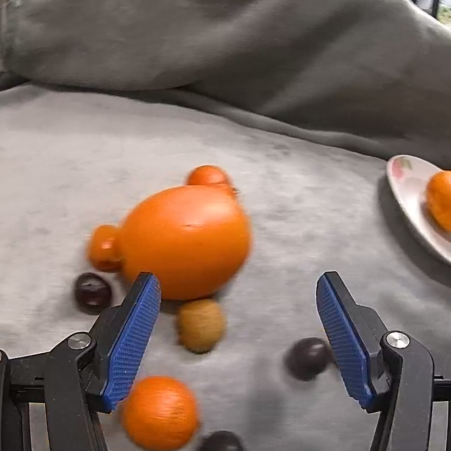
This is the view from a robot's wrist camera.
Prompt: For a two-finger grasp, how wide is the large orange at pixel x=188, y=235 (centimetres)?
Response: 7.1 centimetres

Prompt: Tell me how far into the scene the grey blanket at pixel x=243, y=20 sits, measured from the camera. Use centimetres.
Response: 26.5 centimetres

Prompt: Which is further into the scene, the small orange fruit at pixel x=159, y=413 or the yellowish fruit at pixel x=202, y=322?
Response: The yellowish fruit

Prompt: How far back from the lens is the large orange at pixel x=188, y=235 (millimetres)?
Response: 157 millimetres

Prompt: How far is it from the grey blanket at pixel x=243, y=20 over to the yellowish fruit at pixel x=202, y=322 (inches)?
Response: 10.0 inches

